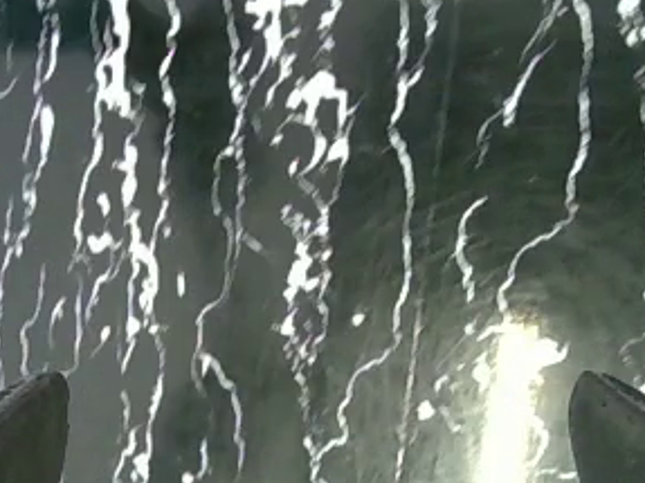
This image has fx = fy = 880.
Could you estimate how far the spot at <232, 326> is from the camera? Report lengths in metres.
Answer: approximately 0.414 metres
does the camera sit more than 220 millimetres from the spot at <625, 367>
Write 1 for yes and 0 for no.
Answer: 1
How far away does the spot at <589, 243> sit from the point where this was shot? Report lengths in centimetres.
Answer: approximately 32.3 centimetres
